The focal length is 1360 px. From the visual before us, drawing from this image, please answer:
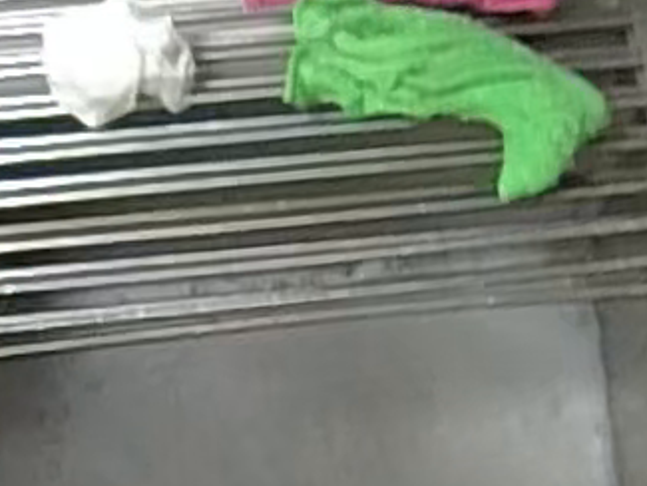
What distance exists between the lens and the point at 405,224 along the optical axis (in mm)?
550

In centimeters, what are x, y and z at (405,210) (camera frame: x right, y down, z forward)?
(3.3, -1.3, 55.3)

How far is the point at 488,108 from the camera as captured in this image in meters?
0.53

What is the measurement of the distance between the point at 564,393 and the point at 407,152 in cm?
21.6

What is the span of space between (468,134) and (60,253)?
0.559 ft

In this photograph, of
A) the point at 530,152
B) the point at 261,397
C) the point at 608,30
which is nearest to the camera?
the point at 530,152

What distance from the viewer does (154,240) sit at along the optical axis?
1.811 ft

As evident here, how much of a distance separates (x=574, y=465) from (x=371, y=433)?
4.18 inches

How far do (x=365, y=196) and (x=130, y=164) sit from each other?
97mm

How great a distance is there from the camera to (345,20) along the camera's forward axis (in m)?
0.55

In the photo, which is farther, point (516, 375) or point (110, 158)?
point (516, 375)

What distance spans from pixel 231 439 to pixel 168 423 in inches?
1.32

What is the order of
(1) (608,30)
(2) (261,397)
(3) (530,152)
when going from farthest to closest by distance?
(2) (261,397) → (1) (608,30) → (3) (530,152)

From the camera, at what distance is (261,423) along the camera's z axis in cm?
70.3

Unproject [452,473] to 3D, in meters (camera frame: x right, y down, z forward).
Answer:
(0.066, 0.118, 0.697)

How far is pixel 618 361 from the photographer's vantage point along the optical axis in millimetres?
681

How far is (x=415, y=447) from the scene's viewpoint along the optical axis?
699 millimetres

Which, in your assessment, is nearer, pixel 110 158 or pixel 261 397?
pixel 110 158

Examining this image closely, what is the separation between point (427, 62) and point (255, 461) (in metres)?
0.26

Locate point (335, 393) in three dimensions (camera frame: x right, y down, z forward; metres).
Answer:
(0.006, 0.077, 0.700)

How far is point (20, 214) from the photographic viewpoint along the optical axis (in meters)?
0.56

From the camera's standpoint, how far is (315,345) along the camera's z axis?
697 mm

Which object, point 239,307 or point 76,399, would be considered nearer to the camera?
point 239,307
